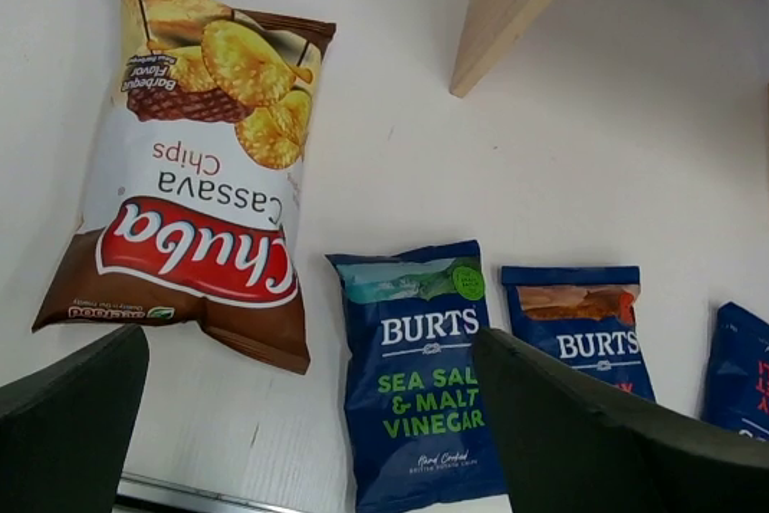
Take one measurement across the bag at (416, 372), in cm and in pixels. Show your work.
True size ≈ 18.2 cm
Opposite edges: (404, 253), (431, 503)
Size in the image = √((431 - 404)² + (503 - 253)²) = 251 px
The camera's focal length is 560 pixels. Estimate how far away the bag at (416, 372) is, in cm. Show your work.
Distance = focal length · true size / size in the image = 560 · 18.2 / 251 = 40.6 cm
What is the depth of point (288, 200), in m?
0.39
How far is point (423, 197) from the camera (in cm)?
48.3
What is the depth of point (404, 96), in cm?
50.9
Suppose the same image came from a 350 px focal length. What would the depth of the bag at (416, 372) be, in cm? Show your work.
Distance = focal length · true size / size in the image = 350 · 18.2 / 251 = 25.4 cm
